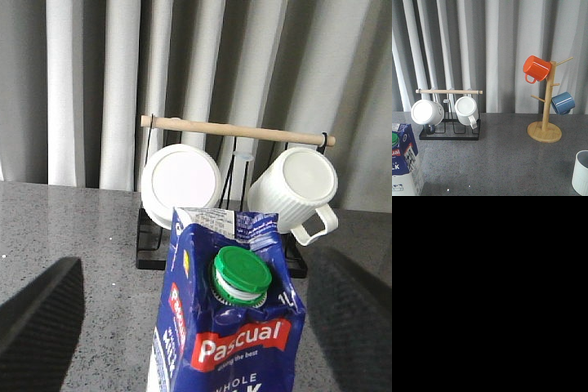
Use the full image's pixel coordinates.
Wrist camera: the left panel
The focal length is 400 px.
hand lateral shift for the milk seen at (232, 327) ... Right 1.5 cm
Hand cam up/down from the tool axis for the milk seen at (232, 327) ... Down
